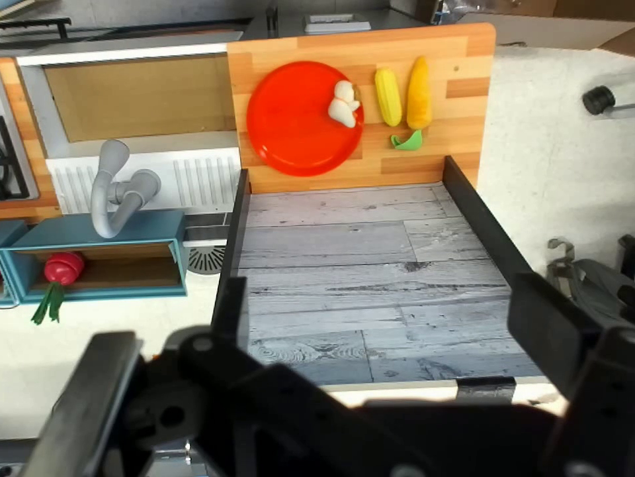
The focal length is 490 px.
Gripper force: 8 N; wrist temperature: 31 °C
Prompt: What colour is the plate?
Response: The plate is red-orange.

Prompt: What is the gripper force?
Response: The gripper force is 8 N.

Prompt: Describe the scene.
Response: This is a top-down view of a toy kitchen setup with a wooden counter, a sink area and a teal open-fronted shelf. Several toy food items are spread around, and there is a grey wood-look surface in the middle. Dark gripper parts fill the bottom of the view.

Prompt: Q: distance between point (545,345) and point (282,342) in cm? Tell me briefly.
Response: Taking depth into account, point (545,345) and point (282,342) are 37.2 cm apart.

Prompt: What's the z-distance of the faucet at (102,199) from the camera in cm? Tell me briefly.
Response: From where the picture was taken, the faucet at (102,199) is about 58.2 cm away.

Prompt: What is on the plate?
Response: A small white toy

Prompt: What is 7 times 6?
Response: It's 42

